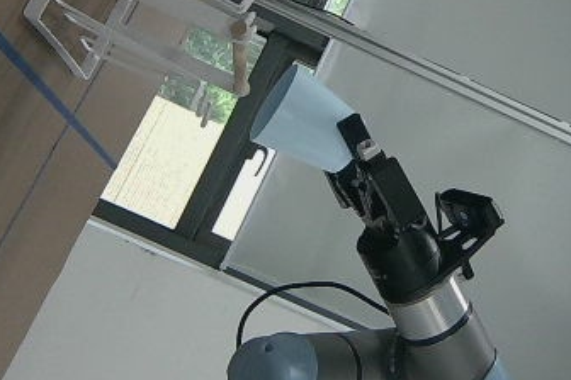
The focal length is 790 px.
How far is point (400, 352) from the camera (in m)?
0.774
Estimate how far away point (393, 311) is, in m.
0.746
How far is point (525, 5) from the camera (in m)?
3.034
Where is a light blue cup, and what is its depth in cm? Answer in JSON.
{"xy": [298, 117], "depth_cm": 70.8}
